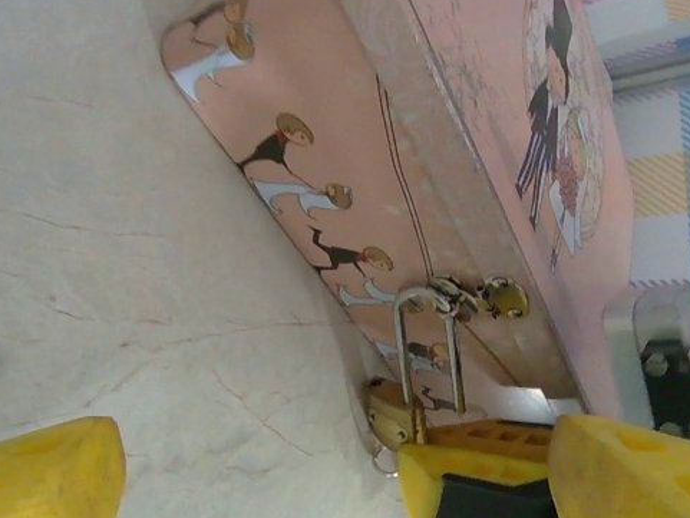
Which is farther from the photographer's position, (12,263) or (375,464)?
(375,464)

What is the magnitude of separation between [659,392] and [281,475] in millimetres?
128

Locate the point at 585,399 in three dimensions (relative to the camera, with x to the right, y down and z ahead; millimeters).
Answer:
(92, 54, 220)

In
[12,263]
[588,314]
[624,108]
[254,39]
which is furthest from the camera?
[624,108]

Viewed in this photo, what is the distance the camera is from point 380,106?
0.509 feet

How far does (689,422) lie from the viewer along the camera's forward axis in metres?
0.159

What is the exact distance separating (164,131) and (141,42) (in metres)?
0.028

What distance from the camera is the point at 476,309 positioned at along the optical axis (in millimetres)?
199

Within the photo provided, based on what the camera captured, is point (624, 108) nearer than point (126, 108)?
No

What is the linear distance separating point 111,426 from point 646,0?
785 millimetres

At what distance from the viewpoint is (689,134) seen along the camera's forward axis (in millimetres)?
753

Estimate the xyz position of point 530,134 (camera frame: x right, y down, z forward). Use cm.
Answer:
(6.4, -4.3, 19.3)

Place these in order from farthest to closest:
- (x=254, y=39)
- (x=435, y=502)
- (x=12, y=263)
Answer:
1. (x=435, y=502)
2. (x=254, y=39)
3. (x=12, y=263)

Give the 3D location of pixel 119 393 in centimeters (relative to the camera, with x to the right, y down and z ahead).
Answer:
(-6.3, 3.8, 15.7)

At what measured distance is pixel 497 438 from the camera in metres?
0.226

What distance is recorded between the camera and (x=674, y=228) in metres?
0.735

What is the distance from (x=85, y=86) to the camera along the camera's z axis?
0.500ft

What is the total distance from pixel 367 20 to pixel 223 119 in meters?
0.065

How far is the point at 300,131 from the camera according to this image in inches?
6.83

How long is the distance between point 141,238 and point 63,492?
100 millimetres

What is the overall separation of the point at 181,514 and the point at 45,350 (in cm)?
6.8

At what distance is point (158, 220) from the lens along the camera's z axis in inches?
6.71

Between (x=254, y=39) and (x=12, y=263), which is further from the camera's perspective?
(x=254, y=39)
